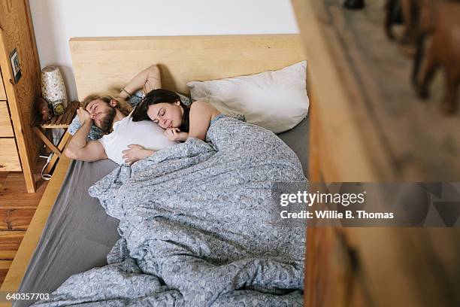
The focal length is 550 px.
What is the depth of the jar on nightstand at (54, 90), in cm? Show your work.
Opposite edges: (48, 65), (59, 114)
Real span ≈ 25.7 cm
Span in the image = √((59 − 48)² + (114 − 65)²) = 50 px
Depth = focal length × real span ÷ span in the image = 550 × 25.7 ÷ 50 = 282.7 cm
